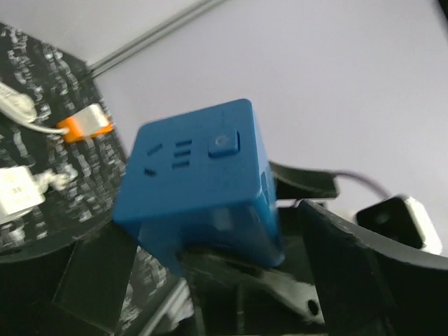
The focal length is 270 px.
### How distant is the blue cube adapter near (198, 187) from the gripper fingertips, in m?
Approximately 0.052 metres

